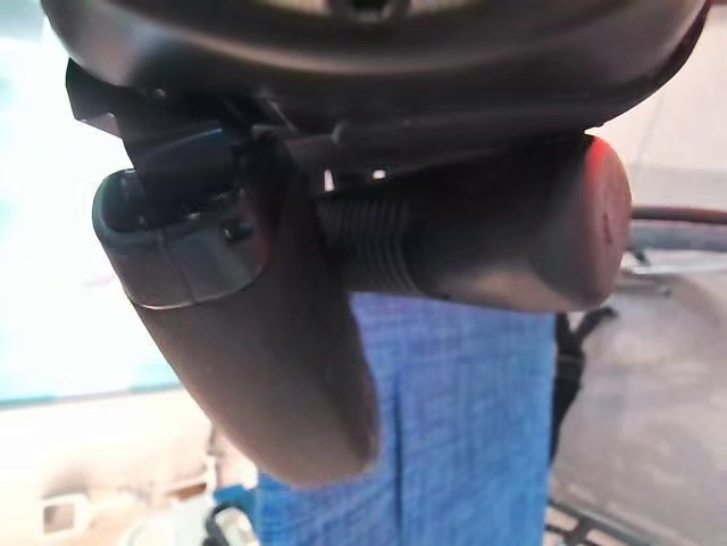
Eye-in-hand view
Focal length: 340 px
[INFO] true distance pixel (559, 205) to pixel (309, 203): 42 mm
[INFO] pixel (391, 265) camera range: 70 mm
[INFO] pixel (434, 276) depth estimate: 64 mm
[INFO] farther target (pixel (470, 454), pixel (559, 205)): pixel (470, 454)
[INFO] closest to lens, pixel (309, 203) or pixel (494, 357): pixel (309, 203)
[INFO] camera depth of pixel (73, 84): 48 mm
